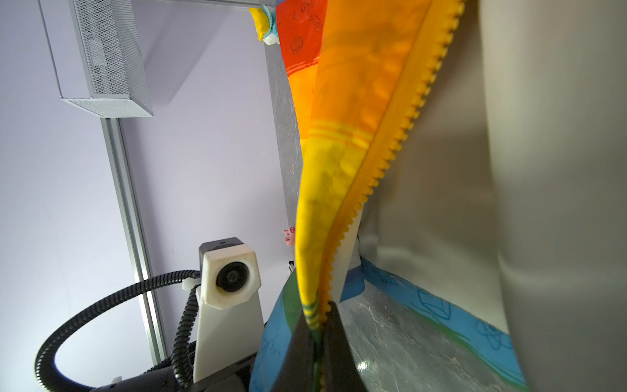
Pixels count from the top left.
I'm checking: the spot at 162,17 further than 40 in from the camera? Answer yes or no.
No.
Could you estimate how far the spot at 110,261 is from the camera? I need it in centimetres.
Approximately 53.9 cm.
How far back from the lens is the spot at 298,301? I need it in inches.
Maybe 4.2 in.
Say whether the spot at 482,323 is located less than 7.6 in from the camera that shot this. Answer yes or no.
Yes.
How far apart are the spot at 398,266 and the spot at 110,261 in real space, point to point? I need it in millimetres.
Around 690 mm.
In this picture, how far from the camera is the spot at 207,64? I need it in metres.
The spot at 207,64 sits about 0.575 m away.
